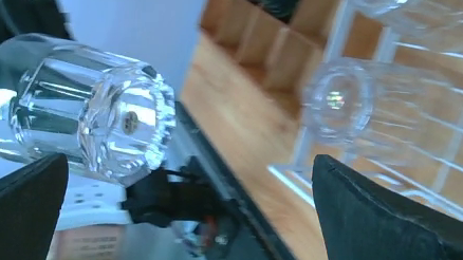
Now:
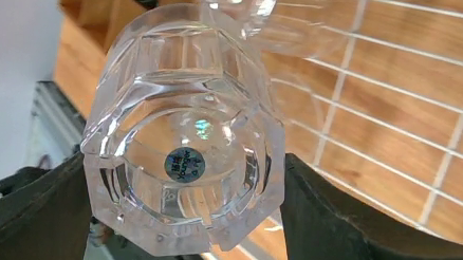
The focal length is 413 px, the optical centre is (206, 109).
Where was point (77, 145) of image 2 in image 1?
[191, 156]
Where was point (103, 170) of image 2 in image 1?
moved
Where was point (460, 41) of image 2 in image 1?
out of view
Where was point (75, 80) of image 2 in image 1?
[200, 97]
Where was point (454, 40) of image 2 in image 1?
out of view
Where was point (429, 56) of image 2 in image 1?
out of view
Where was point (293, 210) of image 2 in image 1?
on the gripper
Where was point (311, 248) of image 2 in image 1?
on the gripper
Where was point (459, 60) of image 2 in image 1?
out of view
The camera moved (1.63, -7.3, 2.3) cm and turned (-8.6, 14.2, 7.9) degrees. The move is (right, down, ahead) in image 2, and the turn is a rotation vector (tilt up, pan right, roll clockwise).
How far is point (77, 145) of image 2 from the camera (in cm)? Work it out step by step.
Match in image 1: (191, 156)
Lens distortion: small
Corrected for the turn = (191, 156) rotated by (8.6, -14.2, -7.9) degrees = (89, 103)
Disparity in y = 103 − 145 = -42 px
Pixels from centre = 103 − 109 = -6 px
Depth = (focal length × move down − pixels from centre × move ahead) / disparity = (413 × (-7.3) − (-6) × 2.3) / (-42) = (-3014.9 − (-13.8)) / (-42) = -3001.1 / (-42) = 71.5 cm
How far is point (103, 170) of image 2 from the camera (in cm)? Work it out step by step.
Match in image 1: it moved, so can't triangulate
Depth ≈ 12.6 cm
